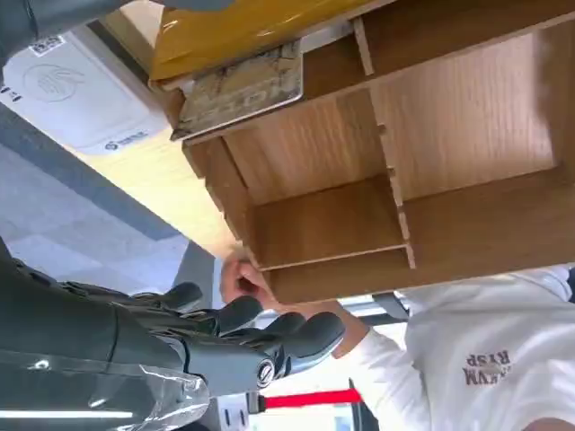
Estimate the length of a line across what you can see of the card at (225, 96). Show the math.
Physical span ≈ 5.5 cm
Edge pixels: (179, 114), (302, 68)
Apparent span = √((302 - 179)² + (114 - 68)²) = 131 px
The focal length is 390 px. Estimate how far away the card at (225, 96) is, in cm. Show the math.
Depth = focal length · physical span / apparent span = 390 · 5.5 / 131 = 16.4 cm
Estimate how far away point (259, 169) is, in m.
0.28
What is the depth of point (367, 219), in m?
0.25
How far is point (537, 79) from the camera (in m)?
0.21
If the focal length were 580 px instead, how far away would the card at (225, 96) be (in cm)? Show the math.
Depth = focal length · physical span / apparent span = 580 · 5.5 / 131 = 24.4 cm
